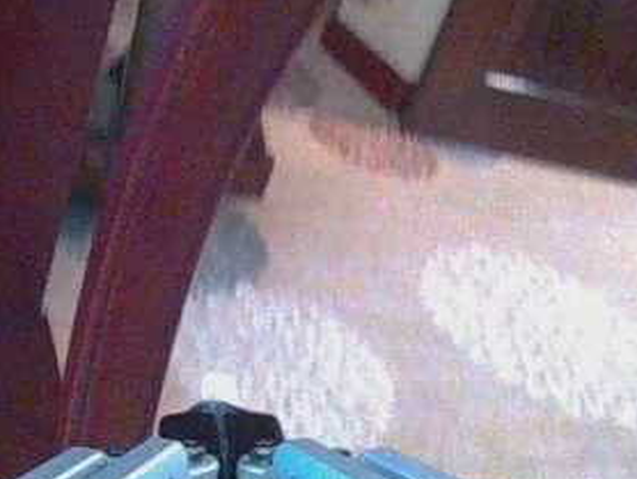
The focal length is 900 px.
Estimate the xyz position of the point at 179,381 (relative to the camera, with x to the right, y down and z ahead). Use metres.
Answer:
(-0.175, 0.179, 1.124)

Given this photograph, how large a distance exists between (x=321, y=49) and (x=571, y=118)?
665mm

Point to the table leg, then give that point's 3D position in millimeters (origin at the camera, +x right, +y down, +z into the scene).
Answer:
[182,127], at (-79, -65, 512)

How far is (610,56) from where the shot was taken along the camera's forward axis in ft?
6.98

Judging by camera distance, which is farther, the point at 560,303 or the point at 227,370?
the point at 560,303

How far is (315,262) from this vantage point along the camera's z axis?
4.889ft

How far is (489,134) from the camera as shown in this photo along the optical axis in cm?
215.3

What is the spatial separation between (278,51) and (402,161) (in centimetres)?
149.9

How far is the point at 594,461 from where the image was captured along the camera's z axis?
51.07 inches

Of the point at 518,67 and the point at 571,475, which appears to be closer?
the point at 571,475

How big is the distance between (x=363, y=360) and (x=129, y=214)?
0.80m

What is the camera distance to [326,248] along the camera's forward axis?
1540mm

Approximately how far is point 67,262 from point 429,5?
3.888 feet

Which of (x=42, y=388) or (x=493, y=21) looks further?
(x=493, y=21)

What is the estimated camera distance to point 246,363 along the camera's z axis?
120.7 centimetres

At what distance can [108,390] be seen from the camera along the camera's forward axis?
1.996ft

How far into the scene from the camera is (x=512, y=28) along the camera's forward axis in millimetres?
2035

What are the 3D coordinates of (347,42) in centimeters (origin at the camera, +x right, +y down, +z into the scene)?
(7.0, -51.7, 238.2)
